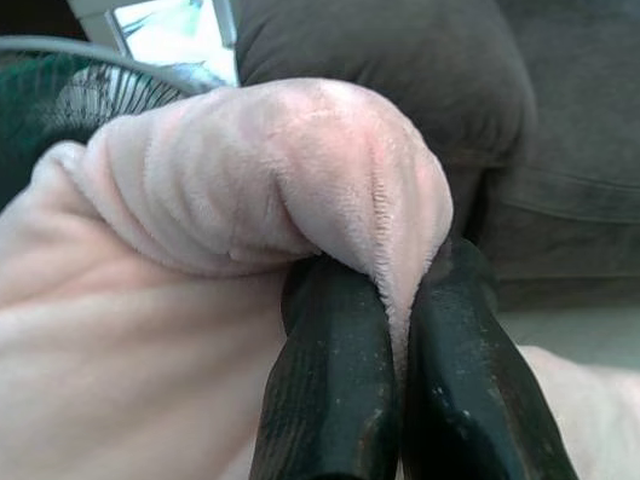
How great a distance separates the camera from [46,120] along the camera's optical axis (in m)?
0.423

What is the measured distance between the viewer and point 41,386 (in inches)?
3.95

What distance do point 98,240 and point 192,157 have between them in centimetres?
4.3

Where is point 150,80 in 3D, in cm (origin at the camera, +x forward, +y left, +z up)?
(40.0, 13.6, 12.9)

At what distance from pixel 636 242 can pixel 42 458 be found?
596 mm

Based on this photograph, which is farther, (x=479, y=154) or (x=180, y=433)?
(x=479, y=154)

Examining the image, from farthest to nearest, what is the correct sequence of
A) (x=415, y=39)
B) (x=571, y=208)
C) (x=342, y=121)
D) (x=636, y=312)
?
(x=636, y=312) → (x=571, y=208) → (x=415, y=39) → (x=342, y=121)

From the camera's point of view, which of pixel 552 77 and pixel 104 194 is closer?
pixel 104 194

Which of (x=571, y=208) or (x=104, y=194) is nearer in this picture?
(x=104, y=194)

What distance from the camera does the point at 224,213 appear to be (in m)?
0.084

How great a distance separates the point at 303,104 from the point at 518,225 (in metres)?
0.479

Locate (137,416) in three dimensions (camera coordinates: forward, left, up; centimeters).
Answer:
(10.1, 3.6, -3.5)

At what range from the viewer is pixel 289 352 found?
0.207ft

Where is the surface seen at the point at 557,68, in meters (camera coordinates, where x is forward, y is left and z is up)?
(0.519, -0.260, 0.189)

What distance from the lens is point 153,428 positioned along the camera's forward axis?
0.329ft

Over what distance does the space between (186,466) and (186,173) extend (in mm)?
56

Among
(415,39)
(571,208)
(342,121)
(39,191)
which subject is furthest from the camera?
(571,208)

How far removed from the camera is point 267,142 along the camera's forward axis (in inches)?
2.85

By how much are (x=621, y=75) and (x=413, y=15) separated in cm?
29.1

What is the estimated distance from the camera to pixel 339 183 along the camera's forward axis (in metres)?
0.068

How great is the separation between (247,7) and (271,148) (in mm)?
383

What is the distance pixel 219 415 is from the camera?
101 mm

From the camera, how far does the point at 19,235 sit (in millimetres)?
116
